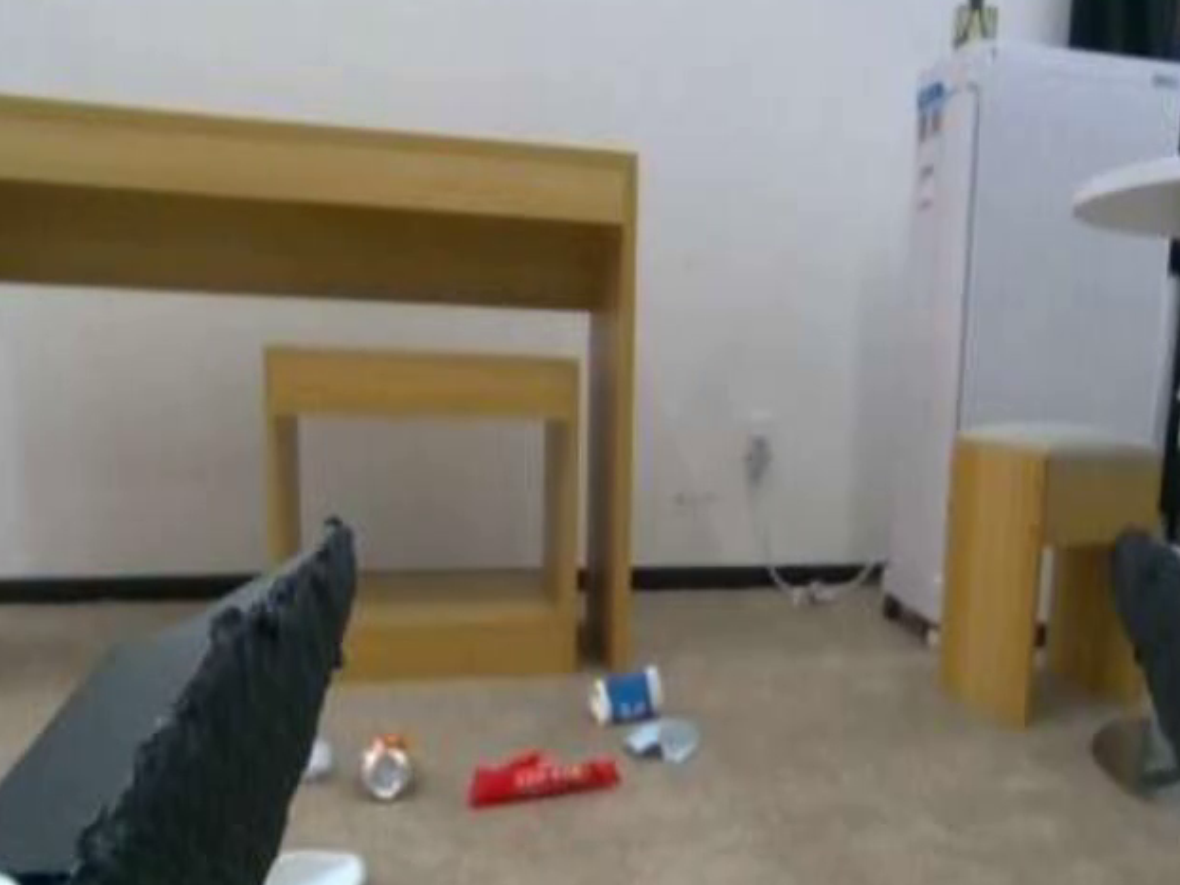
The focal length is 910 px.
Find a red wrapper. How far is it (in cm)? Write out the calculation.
Position in the image: (531, 777)
Edges: (471, 785), (615, 763)
Apparent size = sqrt((615 - 471)**2 + (785 - 763)**2) = 146 px
Physical size ~ 21.6 cm
Depth = focal length * physical size / apparent size = 910 * 21.6 / 146 = 134.6 cm
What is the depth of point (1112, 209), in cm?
144.8
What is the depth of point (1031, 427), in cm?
184.6
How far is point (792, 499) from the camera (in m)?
2.544
